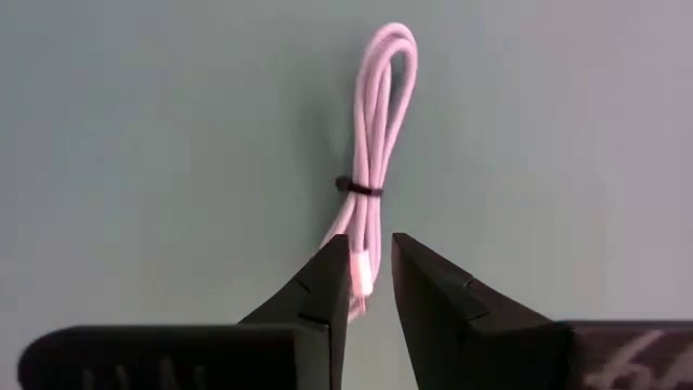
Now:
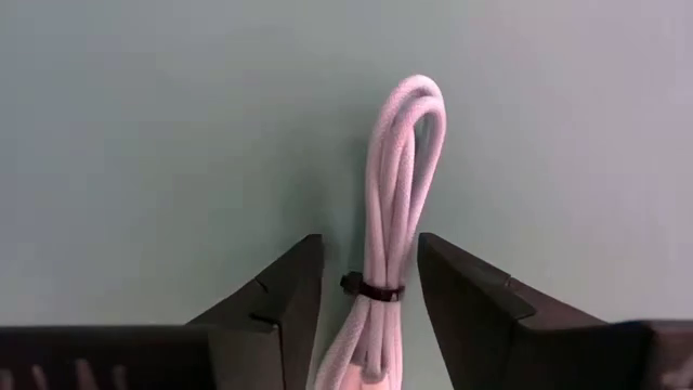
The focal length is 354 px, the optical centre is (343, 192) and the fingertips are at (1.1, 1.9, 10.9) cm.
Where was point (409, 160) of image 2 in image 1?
[386, 86]
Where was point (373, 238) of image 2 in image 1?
[359, 148]
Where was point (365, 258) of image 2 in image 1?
[354, 164]
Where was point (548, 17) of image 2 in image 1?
out of view
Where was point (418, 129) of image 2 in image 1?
[396, 67]
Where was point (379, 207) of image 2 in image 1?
[363, 122]
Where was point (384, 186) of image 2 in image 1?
[367, 106]
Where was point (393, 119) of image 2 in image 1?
[374, 54]
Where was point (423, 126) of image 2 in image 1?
[401, 66]
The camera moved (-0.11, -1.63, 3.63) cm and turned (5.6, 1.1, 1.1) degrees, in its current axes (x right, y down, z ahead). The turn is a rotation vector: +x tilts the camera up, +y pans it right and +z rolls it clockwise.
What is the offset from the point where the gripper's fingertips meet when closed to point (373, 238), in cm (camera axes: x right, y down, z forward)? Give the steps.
In image 1: (359, 148)
Lens distortion: small
Corrected for the turn = (359, 148) rotated by (-5.6, -1.1, -1.1) degrees = (352, 183)
Shift in y = 183 - 238 = -55 px
Pixels from centre = 183 - 192 = -9 px
Depth = (focal length · move down - pixels from centre · move ahead) / shift = (354 · (-1.63) - (-9) · 3.63) / (-55) = (-577.02 - (-32.67)) / (-55) = -544.35 / (-55) = 9.9 cm
Right of the camera = (x - centre x) · depth / focal length = (373 - 343) · 9.9 / 354 = 0.8 cm
Down from the camera = (y - centre y) · depth / focal length = (238 - 192) · 9.9 / 354 = 1.3 cm
Offset = (right, down, depth) - fingertips = (0.8, 1.3, 9.9) - (1.1, 1.9, 10.9) = (-0.3, -0.6, -1.0) cm
If I closed now, would that point be between the fingertips? yes
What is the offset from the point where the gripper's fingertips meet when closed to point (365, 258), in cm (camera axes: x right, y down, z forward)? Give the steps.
In image 1: (354, 164)
Lens distortion: small
Corrected for the turn = (354, 164) rotated by (-5.6, -1.1, -1.1) degrees = (347, 199)
Shift in y = 199 - 258 = -59 px
Pixels from centre = 199 - 192 = 7 px
Depth = (focal length · move down - pixels from centre · move ahead) / shift = (354 · (-1.63) - 7 · 3.63) / (-59) = (-577.02 - 25.41) / (-59) = -602.43 / (-59) = 10.2 cm
Right of the camera = (x - centre x) · depth / focal length = (365 - 343) · 10.2 / 354 = 0.6 cm
Down from the camera = (y - centre y) · depth / focal length = (258 - 192) · 10.2 / 354 = 1.9 cm
Offset = (right, down, depth) - fingertips = (0.6, 1.9, 10.2) - (1.1, 1.9, 10.9) = (-0.5, 0.0, -0.7) cm
If I closed now, would that point be between the fingertips? yes
